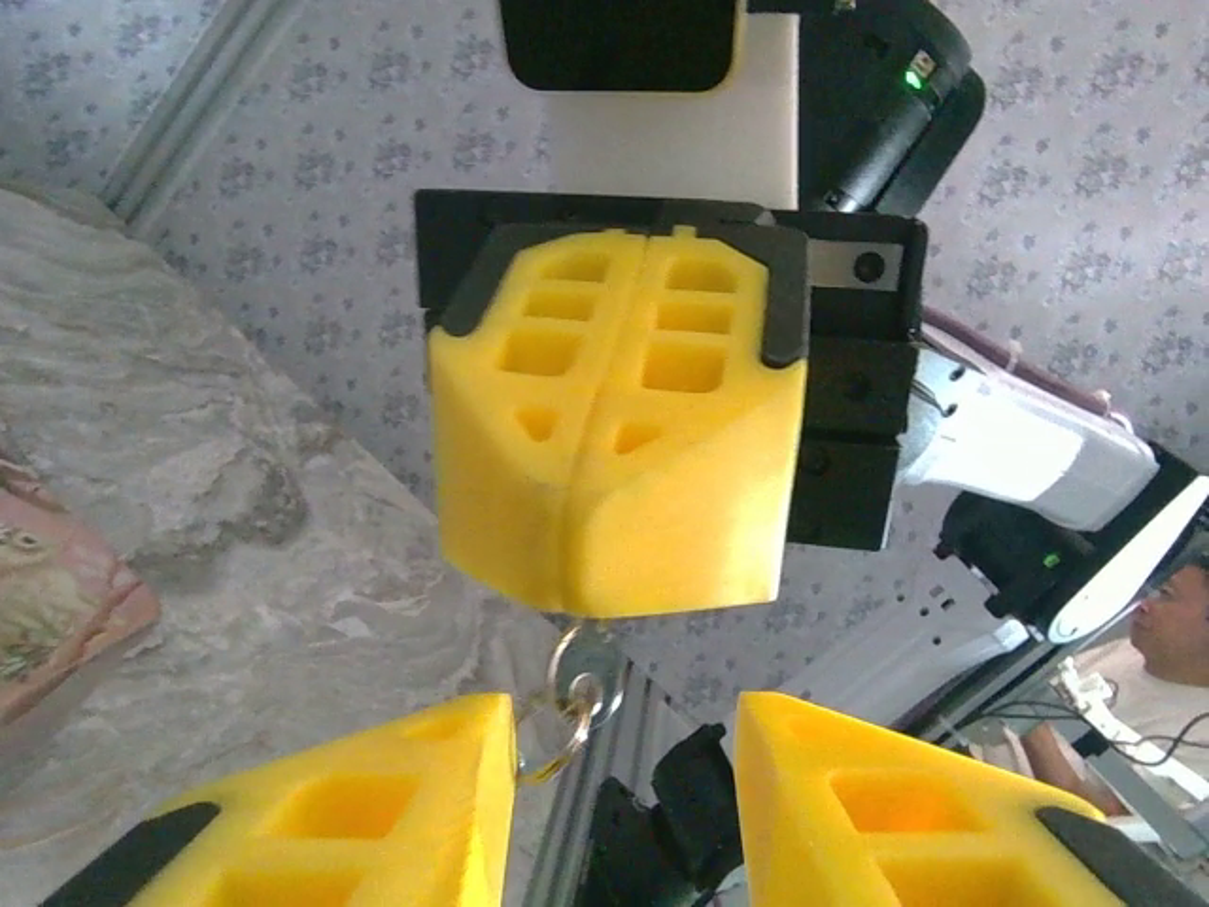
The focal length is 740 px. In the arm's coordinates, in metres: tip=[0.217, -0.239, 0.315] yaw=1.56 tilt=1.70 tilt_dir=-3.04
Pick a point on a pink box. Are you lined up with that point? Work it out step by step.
Pink box: at (48, 615)
Where the gripper would land, going straight down: (624, 733)
Gap right in the picture ~ -0.118 m
Gap up in the picture ~ 0.177 m
Picture right, in the arm's axes = (cos(yaw), sin(yaw)) = (cos(1.56), sin(1.56)) = (0.011, 1.000)
Picture up, in the arm's axes = (-sin(yaw), cos(yaw)) = (-1.000, 0.011)
Move = gap right * picture right + gap up * picture up = -0.118 * (0.011, 1.000) + 0.177 * (-1.000, 0.011) = (-0.178, -0.116) m
New position = tip + move = (0.217, -0.239) + (-0.178, -0.116) = (0.039, -0.355) m
Distance to move = sqrt((-0.178)**2 + (-0.116)**2) = 0.212 m
Lined up (within 0.02 m)? 0.212 >= 0.02, so no
